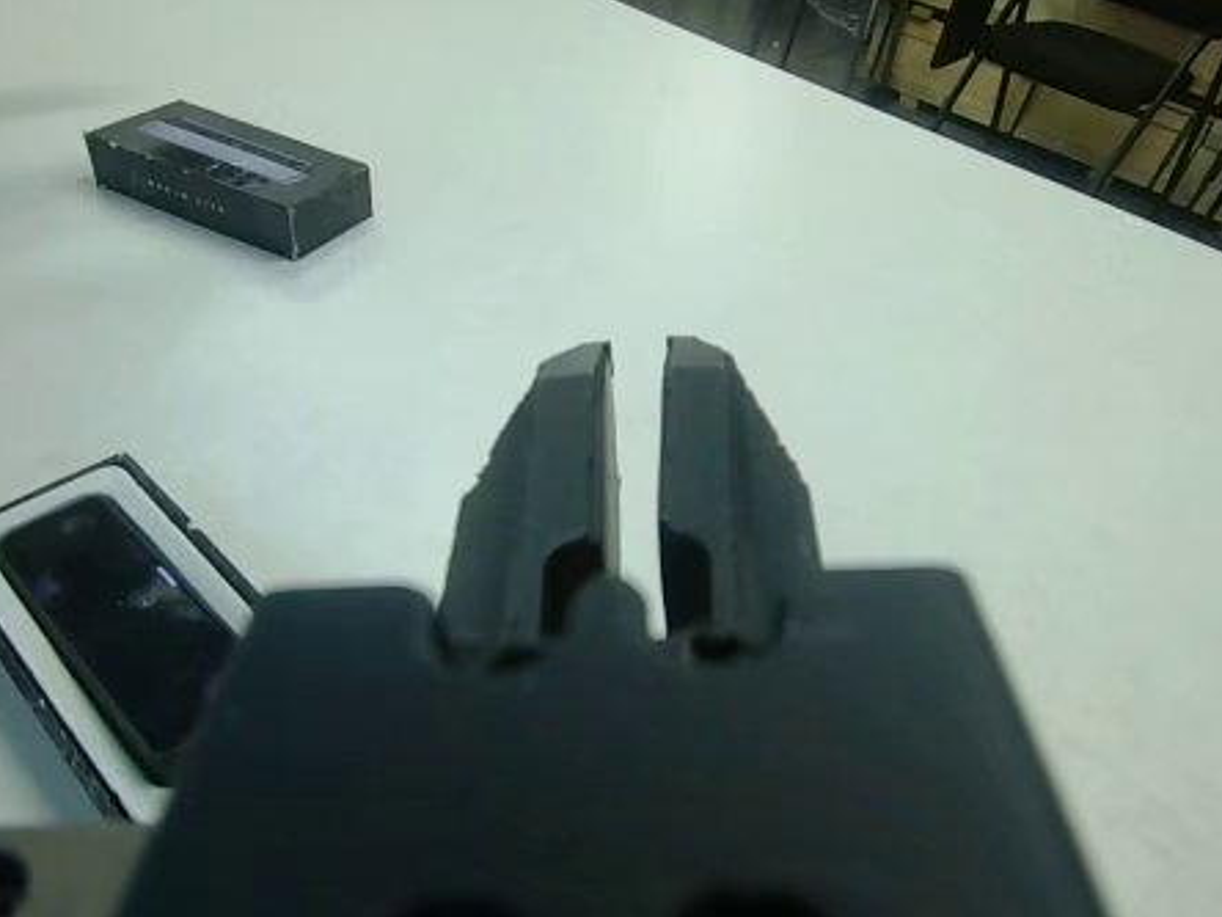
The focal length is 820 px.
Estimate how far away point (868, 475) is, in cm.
30.2
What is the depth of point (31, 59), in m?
0.481
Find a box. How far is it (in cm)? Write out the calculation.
Location: (271, 194)
Opposite edges: (94, 130), (359, 222)
Size in the image = √((359 − 94)² + (222 − 130)²) = 281 px
Physical size ≈ 12.7 cm
Depth = focal length × physical size ÷ size in the image = 820 × 12.7 ÷ 281 = 37.1 cm
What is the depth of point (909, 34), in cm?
262.9
